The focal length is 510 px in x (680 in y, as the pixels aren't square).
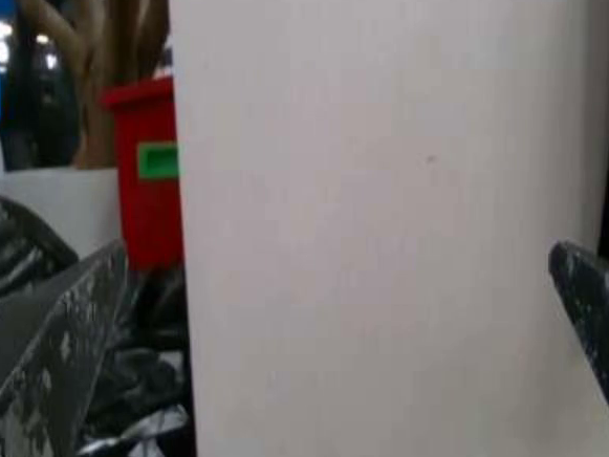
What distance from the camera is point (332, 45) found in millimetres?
525

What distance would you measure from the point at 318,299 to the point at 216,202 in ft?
0.46

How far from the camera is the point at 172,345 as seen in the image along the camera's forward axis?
60.6 cm

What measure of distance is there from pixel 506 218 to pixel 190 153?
0.34 meters

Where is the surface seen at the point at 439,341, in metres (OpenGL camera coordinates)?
(0.138, -0.087, -0.529)

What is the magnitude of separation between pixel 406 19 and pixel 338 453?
1.152 feet

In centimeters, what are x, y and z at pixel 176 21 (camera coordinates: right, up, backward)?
(-14.0, 16.9, -55.9)

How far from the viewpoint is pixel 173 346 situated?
0.61m

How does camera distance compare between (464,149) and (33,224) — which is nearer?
(464,149)

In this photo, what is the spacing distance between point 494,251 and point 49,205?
0.70 meters

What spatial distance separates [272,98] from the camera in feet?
1.79

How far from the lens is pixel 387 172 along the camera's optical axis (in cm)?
52.4

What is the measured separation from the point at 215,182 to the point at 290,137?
0.310ft

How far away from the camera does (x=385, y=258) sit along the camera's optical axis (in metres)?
0.53

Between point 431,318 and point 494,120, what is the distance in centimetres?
15.9

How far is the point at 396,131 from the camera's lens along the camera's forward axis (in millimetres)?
518

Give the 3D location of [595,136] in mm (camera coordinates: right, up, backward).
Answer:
(267, 63, -477)

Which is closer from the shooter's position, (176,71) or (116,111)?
(176,71)

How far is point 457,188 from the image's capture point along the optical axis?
1.674 feet

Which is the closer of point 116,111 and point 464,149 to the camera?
point 464,149

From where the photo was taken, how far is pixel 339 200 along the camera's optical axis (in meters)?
0.54
